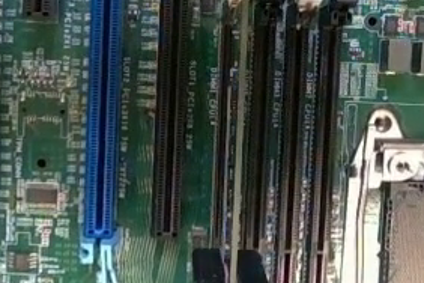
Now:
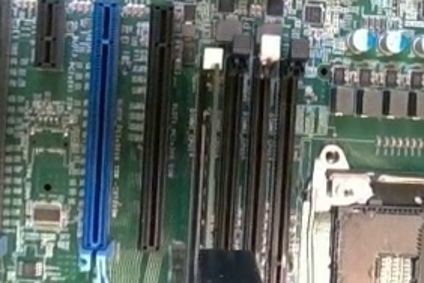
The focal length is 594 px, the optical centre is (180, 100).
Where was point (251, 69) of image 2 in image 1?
[285, 19]
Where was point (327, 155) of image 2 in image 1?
[376, 122]
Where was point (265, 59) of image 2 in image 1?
[304, 4]
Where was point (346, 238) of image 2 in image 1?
[400, 221]
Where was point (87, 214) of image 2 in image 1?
[89, 195]
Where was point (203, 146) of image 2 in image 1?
[228, 112]
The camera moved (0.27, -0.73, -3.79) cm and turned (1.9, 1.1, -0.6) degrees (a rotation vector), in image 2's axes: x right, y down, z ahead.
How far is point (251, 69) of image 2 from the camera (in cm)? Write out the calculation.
Match in image 1: (285, 19)
Lens distortion: small
Without the rotation = (285, 19) rotated by (-1.9, -1.1, 0.6) degrees = (274, 40)
Parallax in y = 40 - 69 = -29 px
Pixels from centre = 40 - 100 = -60 px
Depth = (focal length * move down - pixels from centre * move ahead) / parallax = (594 * (-0.73) - (-60) * (-3.79)) / (-29) = (-433.62 - 227.4) / (-29) = -661.02 / (-29) = 22.8 cm
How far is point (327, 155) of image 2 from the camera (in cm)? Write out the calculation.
Match in image 1: (376, 122)
Lens distortion: small
Without the rotation = (376, 122) rotated by (-1.9, -1.1, 0.6) degrees = (363, 144)
Parallax in x = 363 - 327 = 36 px
Pixels from centre = 363 - 180 = 183 px
Depth = (focal length * move right - pixels from centre * move ahead) / parallax = (594 * 0.27 - 183 * (-3.79)) / 36 = (160.38 - (-693.57)) / 36 = 853.95 / 36 = 23.7 cm
